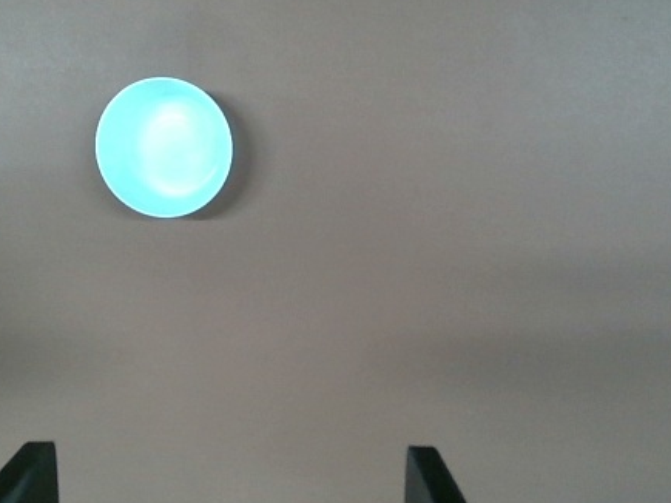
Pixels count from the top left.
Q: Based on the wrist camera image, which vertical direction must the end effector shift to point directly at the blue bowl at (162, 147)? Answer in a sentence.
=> In the wrist camera image, pointing straight at the blue bowl at (162, 147) requires the gripper to move up.
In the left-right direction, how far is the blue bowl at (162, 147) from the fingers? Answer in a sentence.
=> I need to move sideways to line up with the blue bowl at (162, 147), and the move is 0.090 m to the left.
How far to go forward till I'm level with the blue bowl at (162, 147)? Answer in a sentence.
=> Moving straight along its axis, the tool tip reaches the level of the blue bowl at (162, 147) after 0.399 m.
